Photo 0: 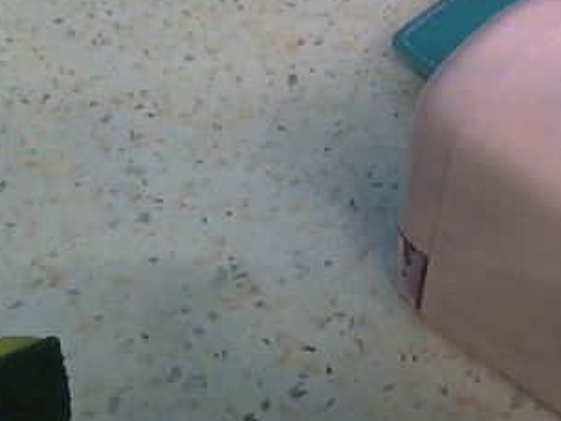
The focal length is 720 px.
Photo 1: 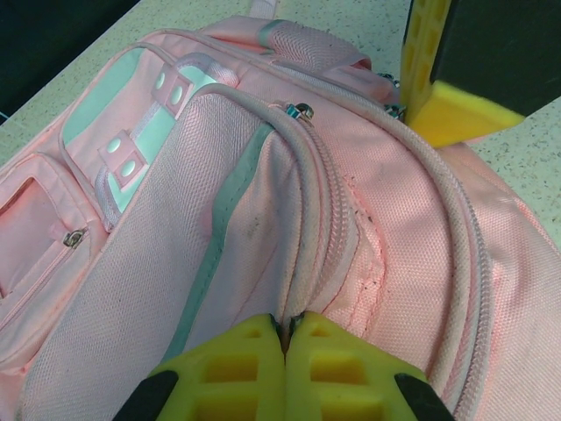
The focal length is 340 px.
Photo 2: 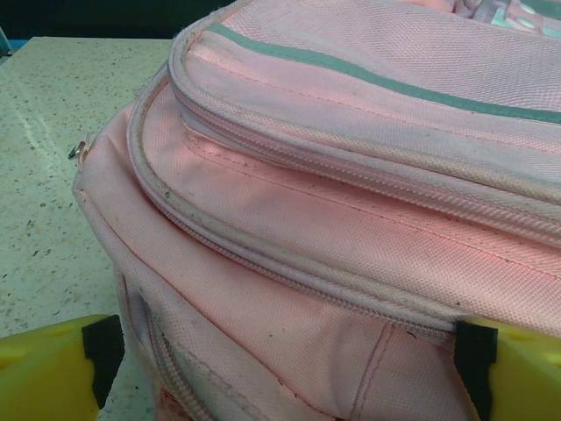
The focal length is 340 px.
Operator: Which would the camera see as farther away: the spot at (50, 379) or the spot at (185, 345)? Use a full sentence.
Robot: For the spot at (50, 379) versus the spot at (185, 345), the deeper object is the spot at (185, 345).
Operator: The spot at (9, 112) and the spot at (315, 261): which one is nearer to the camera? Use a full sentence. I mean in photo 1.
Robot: Between the spot at (315, 261) and the spot at (9, 112), the nearer to the camera turns out to be the spot at (315, 261).
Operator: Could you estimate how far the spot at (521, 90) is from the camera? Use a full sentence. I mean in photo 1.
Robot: The camera's distance to the spot at (521, 90) comes out to 104 mm.
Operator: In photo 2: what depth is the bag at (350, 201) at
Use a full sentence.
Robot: The distance between the lens and the bag at (350, 201) is 104 mm.
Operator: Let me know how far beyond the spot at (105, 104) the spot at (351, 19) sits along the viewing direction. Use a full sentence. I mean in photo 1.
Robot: With the spot at (105, 104) set to zero depth, the spot at (351, 19) sits at 89 mm.
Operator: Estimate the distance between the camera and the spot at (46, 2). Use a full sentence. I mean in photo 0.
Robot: The spot at (46, 2) appears at a camera distance of 279 mm.
